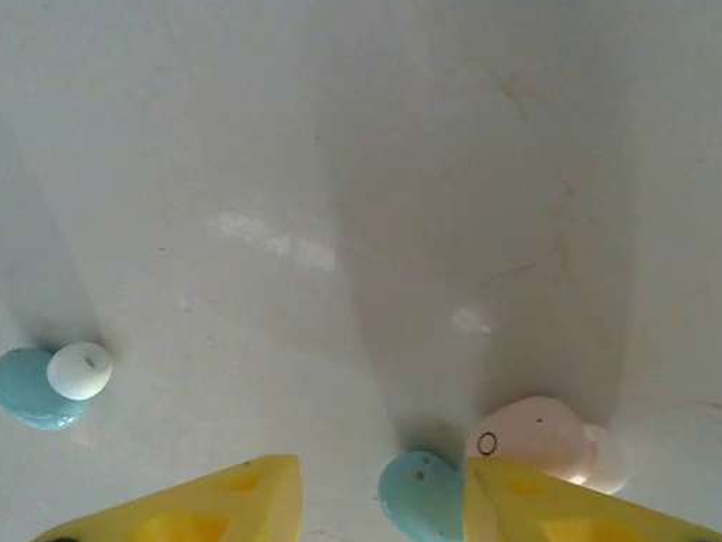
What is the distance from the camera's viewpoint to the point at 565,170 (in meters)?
0.082

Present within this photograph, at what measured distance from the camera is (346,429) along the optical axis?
11.6 centimetres

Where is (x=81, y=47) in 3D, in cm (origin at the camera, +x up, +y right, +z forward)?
(3.8, -4.7, 9.6)

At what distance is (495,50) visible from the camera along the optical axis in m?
0.078

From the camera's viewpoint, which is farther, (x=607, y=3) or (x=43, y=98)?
(x=43, y=98)

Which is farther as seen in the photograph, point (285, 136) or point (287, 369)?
point (287, 369)

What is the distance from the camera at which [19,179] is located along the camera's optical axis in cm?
11.1

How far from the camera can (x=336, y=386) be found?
0.112 meters

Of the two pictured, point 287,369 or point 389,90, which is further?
point 287,369

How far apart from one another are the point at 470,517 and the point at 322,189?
5.9 cm

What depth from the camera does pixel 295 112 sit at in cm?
9.0

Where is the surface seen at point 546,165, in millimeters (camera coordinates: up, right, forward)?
(16, 28, 83)

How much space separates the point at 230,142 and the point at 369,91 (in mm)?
26

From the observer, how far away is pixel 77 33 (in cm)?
9.5

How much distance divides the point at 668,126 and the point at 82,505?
0.168 m

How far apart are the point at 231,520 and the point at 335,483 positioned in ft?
0.192

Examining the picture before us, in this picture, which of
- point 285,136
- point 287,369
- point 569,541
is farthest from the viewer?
point 287,369

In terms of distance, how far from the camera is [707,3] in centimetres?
6.9

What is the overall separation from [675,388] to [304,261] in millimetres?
67

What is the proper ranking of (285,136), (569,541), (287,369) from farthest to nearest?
1. (287,369)
2. (285,136)
3. (569,541)

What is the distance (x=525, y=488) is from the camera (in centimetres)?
7.7

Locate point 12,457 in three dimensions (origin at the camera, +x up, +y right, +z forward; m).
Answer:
(-0.052, -0.097, 0.154)

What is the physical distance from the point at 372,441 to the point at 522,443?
0.110 feet
